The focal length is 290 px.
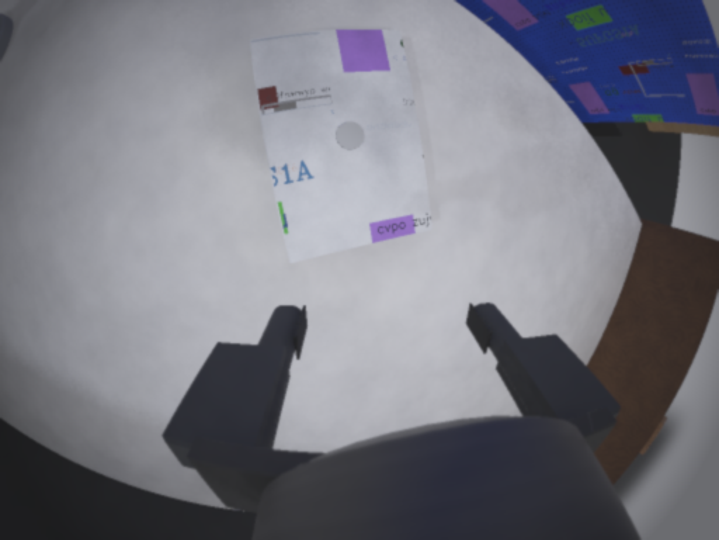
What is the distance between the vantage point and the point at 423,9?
0.633 ft

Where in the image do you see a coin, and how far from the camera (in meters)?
(350, 135), 0.194 meters

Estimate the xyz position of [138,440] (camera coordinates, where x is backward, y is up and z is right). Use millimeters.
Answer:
(-230, -204, -265)

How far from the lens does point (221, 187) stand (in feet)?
0.649

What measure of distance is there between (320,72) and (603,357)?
0.692 metres

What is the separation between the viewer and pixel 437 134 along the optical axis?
0.235 meters

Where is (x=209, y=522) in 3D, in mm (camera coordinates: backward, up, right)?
(-261, -362, -215)

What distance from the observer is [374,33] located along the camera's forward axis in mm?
174

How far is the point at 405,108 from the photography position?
0.658 feet

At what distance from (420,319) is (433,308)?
0.017 metres

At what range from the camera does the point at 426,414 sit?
33.5 centimetres

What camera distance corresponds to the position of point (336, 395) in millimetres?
284

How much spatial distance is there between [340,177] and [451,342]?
0.217 meters

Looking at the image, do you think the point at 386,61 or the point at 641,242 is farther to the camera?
the point at 641,242

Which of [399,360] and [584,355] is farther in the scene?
[584,355]

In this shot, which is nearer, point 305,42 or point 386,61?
point 305,42

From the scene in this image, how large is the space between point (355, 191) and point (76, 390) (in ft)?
1.219

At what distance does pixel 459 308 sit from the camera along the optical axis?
29.8 cm

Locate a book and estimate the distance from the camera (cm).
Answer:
(309,153), 19.2 cm
